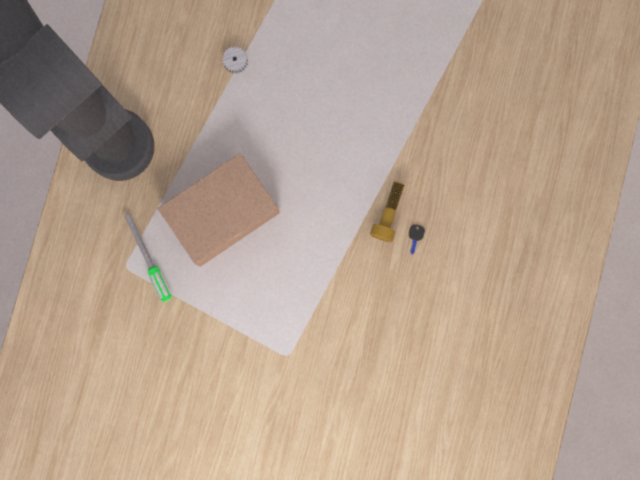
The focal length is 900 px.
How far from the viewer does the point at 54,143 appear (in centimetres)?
196.9

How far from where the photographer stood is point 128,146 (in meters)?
1.109

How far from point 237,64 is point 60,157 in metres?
0.259

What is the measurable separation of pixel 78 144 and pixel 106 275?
0.780 feet

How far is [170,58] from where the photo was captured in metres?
1.183

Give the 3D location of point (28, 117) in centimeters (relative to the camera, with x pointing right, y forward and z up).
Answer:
(-24.6, 76.3, 10.3)

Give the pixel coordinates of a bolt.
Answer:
[388, 215]

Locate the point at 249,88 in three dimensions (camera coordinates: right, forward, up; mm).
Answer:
(-92, 1180, 198)

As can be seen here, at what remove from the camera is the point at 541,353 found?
1.150 m

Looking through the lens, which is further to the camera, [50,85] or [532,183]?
[532,183]

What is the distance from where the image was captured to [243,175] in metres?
1.115

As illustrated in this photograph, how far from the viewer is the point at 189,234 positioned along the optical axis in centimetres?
110.9

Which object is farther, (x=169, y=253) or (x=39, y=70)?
(x=169, y=253)

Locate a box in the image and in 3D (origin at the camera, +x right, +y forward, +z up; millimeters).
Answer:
(219,210), at (-123, 1111, 36)

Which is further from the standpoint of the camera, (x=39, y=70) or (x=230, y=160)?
(x=230, y=160)

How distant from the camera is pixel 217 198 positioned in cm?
111.3

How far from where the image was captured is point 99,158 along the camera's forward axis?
44.71 inches

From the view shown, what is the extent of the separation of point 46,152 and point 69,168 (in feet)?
2.782

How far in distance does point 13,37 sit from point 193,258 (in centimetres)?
40.0
